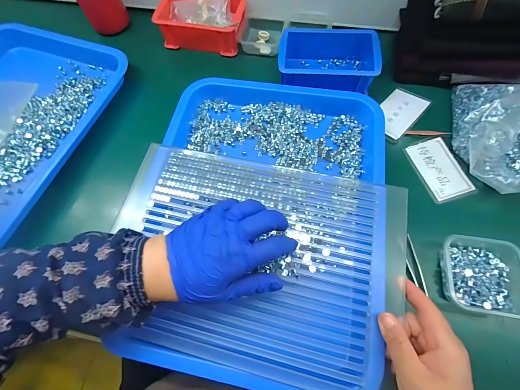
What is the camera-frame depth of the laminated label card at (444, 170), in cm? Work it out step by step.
Opposite edges: (421, 141), (456, 199)
True size parallel to the image plane ≈ 9.5 cm
Apparent size = sqrt((456 - 421)^2 + (199 - 141)^2) = 68 px
Focal length ≈ 260 px
Distance = focal length * true size / apparent size = 260 * 9.5 / 68 = 36.3 cm
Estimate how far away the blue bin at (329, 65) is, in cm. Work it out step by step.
Opposite edges: (277, 59), (382, 62)
True size parallel to the image plane ≈ 16.8 cm
Apparent size = sqrt((382 - 277)^2 + (62 - 59)^2) = 105 px
Distance = focal length * true size / apparent size = 260 * 16.8 / 105 = 41.6 cm
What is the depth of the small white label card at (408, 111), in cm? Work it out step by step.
Opposite edges: (420, 96), (387, 135)
True size parallel to the image plane ≈ 8.1 cm
Apparent size = sqrt((420 - 387)^2 + (135 - 96)^2) = 51 px
Distance = focal length * true size / apparent size = 260 * 8.1 / 51 = 41.3 cm
